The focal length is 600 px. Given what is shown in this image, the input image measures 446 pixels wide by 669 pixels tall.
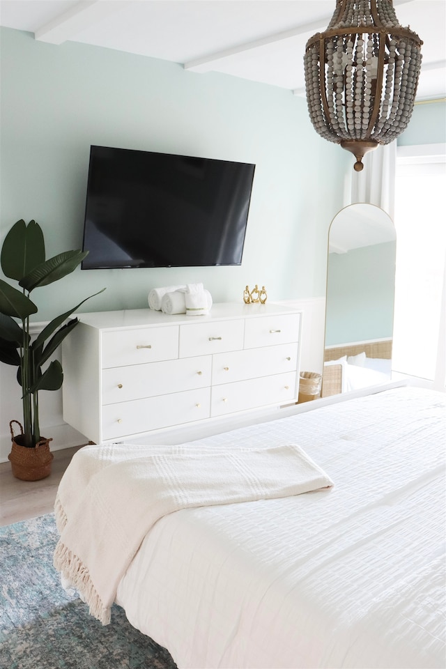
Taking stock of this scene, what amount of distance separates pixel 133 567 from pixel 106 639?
0.54 meters

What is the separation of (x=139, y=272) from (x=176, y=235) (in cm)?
33

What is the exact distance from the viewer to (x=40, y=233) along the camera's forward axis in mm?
3115

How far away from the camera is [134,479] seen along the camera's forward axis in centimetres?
174

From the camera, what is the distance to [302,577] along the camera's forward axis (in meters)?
1.33

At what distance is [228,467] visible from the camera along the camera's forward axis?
184cm

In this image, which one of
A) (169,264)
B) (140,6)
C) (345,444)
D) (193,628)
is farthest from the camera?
(169,264)

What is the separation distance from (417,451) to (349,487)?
0.45m

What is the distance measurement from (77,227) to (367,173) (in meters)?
2.48

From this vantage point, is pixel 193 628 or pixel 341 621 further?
pixel 193 628

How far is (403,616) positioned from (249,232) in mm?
3397

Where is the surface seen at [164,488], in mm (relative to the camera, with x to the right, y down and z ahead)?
(-163, 431, 1684)

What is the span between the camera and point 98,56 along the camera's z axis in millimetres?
3424

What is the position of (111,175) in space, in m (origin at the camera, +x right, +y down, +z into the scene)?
(-0.63, -0.90, 3.40)

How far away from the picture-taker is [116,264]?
3.58m

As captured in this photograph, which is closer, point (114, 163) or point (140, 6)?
point (140, 6)

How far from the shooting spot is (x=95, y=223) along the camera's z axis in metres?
3.43

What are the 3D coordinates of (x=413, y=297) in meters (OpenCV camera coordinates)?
(1.57, -0.30, 4.93)

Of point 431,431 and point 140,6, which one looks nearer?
point 431,431

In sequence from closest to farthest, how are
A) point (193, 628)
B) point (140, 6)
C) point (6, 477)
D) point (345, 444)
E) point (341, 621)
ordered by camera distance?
point (341, 621), point (193, 628), point (345, 444), point (140, 6), point (6, 477)

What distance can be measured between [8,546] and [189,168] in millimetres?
2383

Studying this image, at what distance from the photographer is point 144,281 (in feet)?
12.6

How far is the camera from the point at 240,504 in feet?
5.45
